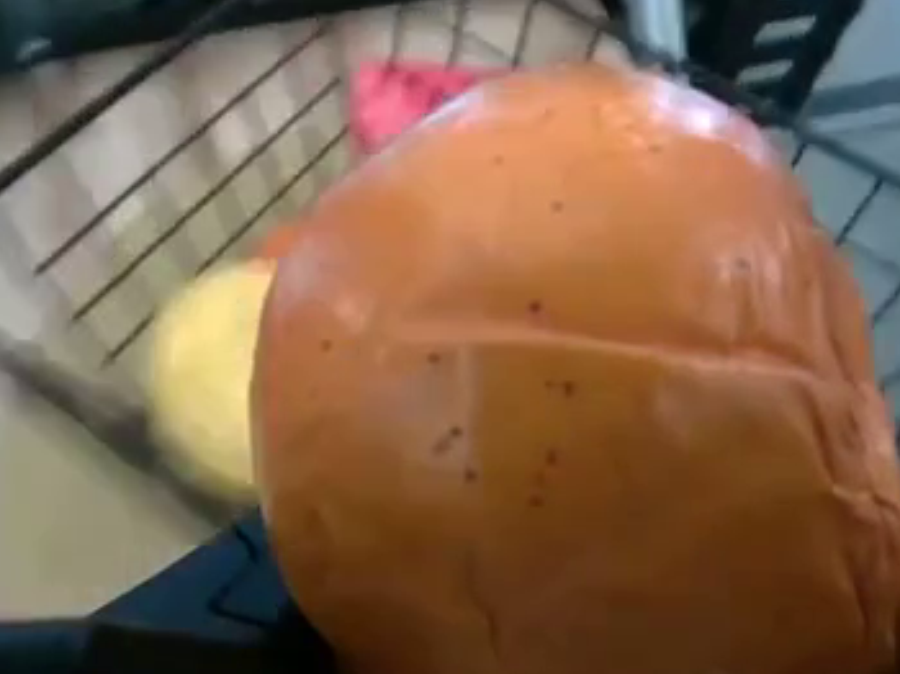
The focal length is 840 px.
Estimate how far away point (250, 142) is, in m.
0.425
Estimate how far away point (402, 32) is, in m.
0.477
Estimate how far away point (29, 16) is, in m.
0.413
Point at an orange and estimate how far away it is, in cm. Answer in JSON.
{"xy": [585, 402], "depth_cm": 5.9}
